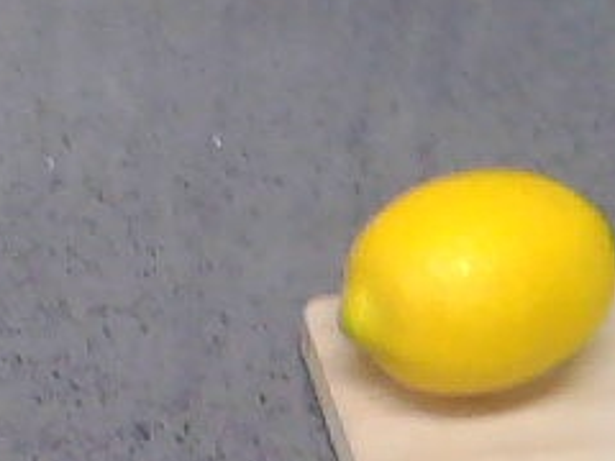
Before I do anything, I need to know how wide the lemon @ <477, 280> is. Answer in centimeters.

About 7.8 centimeters, judging by the image.

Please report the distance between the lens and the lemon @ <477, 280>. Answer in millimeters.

356 millimeters from the camera.

